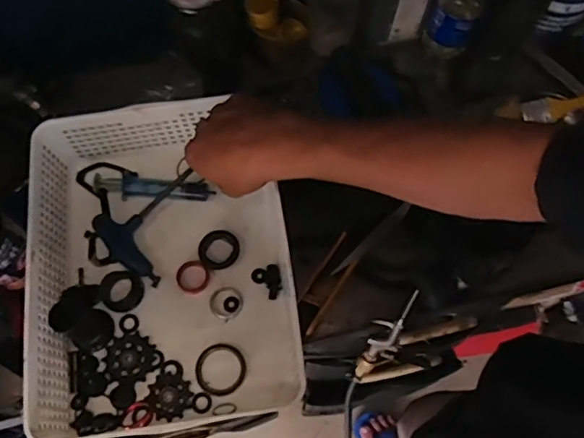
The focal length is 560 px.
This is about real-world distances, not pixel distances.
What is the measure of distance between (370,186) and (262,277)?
7.14 inches

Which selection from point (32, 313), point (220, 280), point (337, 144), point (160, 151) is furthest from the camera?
point (160, 151)

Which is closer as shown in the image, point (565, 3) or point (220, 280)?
point (220, 280)

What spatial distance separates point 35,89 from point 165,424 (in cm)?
44.5

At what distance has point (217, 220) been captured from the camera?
2.083 ft

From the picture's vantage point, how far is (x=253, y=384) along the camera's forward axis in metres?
0.564

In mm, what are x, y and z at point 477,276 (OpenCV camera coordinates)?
(207, 64, 626)

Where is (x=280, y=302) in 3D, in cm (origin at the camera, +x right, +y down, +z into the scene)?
(-1.2, 8.8, 59.1)

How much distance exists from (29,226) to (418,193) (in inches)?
14.75

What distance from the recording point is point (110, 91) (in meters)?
0.714

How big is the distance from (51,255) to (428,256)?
0.404 metres

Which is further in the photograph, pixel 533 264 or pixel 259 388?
pixel 533 264

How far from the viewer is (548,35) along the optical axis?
76.5 centimetres

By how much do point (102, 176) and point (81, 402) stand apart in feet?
0.809

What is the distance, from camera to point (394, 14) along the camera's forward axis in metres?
0.713

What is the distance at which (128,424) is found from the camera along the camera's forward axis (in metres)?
0.542

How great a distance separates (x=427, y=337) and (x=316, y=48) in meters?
0.410

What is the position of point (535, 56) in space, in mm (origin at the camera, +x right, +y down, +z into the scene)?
(329, -221, 760)

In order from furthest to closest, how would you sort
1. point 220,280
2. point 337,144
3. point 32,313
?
point 220,280 → point 32,313 → point 337,144

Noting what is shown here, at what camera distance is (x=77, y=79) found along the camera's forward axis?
0.702 meters

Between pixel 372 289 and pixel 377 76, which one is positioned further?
pixel 377 76

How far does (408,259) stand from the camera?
2.047 feet

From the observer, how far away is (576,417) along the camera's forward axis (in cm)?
30.8
